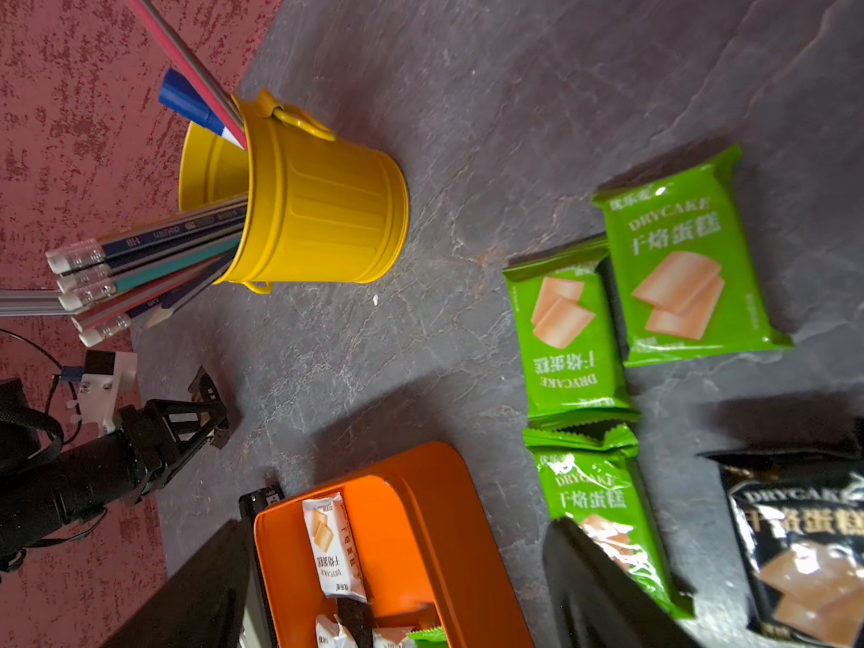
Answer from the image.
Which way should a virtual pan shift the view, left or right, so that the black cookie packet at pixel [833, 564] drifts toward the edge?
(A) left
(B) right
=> A
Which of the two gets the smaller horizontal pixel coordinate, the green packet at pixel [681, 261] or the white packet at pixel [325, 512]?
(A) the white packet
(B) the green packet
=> A
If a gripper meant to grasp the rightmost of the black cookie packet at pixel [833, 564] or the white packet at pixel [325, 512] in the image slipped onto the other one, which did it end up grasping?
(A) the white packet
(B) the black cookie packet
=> A
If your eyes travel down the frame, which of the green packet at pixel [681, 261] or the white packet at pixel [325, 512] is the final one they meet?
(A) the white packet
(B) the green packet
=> A
